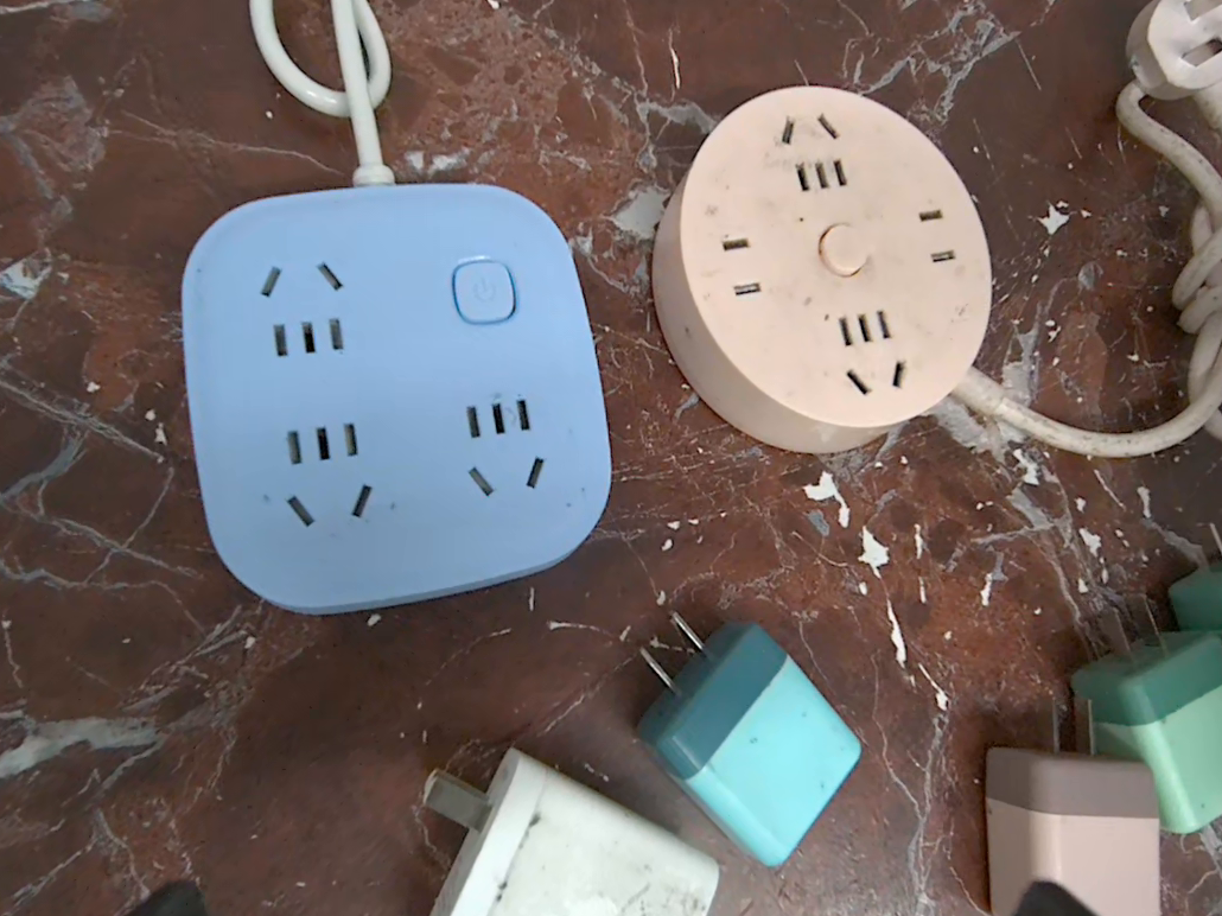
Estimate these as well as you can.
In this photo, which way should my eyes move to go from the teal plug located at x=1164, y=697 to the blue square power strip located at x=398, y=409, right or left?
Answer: left
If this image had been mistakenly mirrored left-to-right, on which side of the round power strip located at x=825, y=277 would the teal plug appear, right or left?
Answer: left
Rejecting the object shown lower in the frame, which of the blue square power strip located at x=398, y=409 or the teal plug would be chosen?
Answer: the blue square power strip
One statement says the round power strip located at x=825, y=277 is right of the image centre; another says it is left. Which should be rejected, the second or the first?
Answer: the second
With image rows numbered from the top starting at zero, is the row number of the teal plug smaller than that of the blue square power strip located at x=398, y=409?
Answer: no
